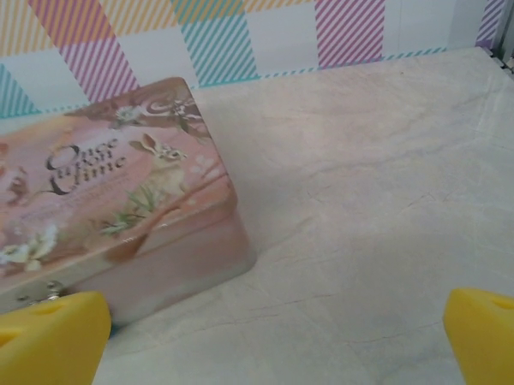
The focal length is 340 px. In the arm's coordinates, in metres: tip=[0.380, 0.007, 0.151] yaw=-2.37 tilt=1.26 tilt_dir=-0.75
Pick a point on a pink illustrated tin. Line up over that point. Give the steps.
Pink illustrated tin: at (118, 196)
Where the gripper would land: below the image
Gap right in the image: about -0.109 m
Gap up in the image: about 0.105 m
Image right, in the arm's axes = (cos(yaw), sin(yaw)) = (cos(-2.37), sin(-2.37)) = (-0.717, -0.697)
Image up, in the arm's axes = (-sin(yaw), cos(yaw)) = (0.697, -0.717)
Move = gap right * image right + gap up * image up = -0.109 * (-0.717, -0.697) + 0.105 * (0.697, -0.717) = (0.151, 0.001) m
Target = tip + move = (0.380, 0.007) + (0.151, 0.001) = (0.531, 0.008) m
Distance to move = sqrt(0.151^2 + 0.001^2) = 0.151 m
Lined up already (within 0.02 m)? 0.151 >= 0.02, so no
